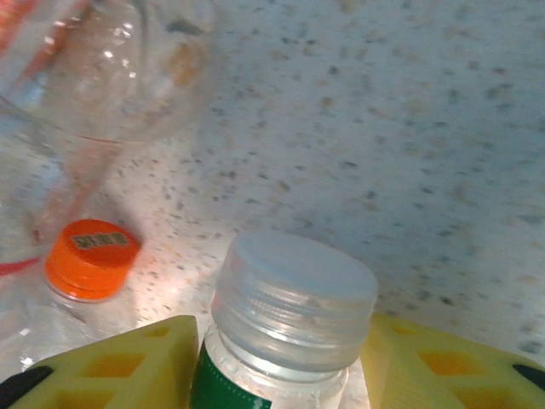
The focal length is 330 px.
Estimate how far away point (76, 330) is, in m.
0.13
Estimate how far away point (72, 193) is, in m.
0.17
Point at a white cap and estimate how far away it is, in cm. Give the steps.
Position in the image: (294, 294)
Edges: (218, 281), (368, 322)
Span in pixels = sqrt((368 - 218)^2 + (322 - 281)^2) = 156 px
Physical span ≈ 3.8 cm
Distance from the camera = focal length * physical span / span in pixels = 330 * 3.8 / 156 = 8.0 cm
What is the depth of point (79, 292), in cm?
12.4
